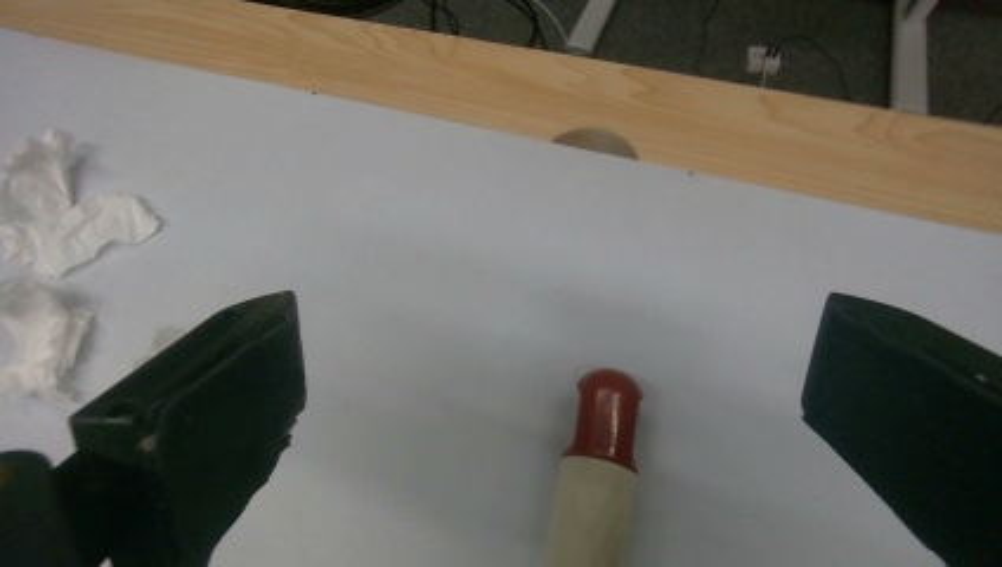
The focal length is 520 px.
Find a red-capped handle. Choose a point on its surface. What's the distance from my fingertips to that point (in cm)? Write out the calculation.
Where the fingertips would meet: pixel (540, 313), depth ≈ 11.2 cm
Red-capped handle: pixel (610, 393), depth ≈ 16.2 cm
Forward = object depth − fingertip depth = 16.2 − 11.2 = 5.0 cm
Right of the fingertips ≈ 2.6 cm
Down from the fingertips ≈ 2.8 cm
Total distance = √(forward² + right² + down²) = √(5.0² + 2.6² + 2.8²) = 6.3 cm
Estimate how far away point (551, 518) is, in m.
0.152
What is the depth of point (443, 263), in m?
0.216
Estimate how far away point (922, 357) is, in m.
0.067
